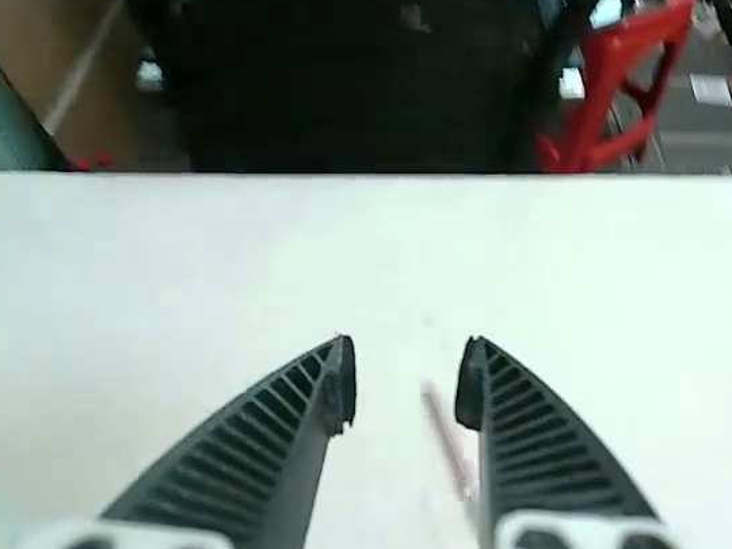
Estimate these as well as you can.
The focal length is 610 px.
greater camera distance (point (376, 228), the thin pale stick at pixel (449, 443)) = point (376, 228)
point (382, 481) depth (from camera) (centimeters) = 33.2
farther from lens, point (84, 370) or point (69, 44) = point (69, 44)
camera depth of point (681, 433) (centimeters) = 36.3
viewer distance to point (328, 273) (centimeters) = 39.9
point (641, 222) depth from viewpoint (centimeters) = 43.5
